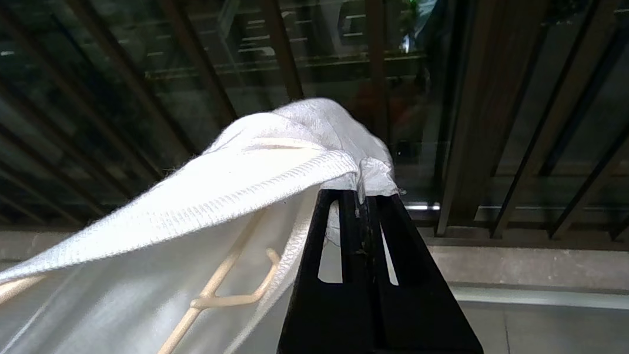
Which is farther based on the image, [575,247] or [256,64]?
[575,247]

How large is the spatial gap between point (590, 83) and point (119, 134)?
84.3 centimetres

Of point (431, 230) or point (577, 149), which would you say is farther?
point (431, 230)

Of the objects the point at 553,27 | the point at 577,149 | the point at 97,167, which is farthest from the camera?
the point at 97,167

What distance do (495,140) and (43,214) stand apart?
4.270 feet

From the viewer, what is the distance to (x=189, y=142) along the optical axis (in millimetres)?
792

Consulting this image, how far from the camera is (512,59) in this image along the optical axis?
51.6 centimetres

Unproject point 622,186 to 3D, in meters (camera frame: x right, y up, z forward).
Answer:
(0.599, -0.018, 0.718)

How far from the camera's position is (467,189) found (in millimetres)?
802

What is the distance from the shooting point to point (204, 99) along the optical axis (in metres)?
0.678

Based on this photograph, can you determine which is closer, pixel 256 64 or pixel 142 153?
pixel 256 64

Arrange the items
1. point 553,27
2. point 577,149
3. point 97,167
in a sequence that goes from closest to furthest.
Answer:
point 553,27, point 577,149, point 97,167

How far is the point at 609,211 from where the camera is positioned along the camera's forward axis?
0.802 metres

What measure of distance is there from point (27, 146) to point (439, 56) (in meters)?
0.915

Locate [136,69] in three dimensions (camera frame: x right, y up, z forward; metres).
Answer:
(-0.297, 0.179, 0.635)

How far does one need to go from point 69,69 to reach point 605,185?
101.8 cm

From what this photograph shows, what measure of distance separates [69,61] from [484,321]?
119.6 cm

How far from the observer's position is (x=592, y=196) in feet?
2.389

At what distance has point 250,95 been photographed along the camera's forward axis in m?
0.657

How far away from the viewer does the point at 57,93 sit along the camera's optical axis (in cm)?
71.1

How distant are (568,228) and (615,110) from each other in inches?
15.35

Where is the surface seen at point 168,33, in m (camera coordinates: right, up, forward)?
(-0.216, 0.212, 0.562)

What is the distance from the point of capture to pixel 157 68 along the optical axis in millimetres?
628
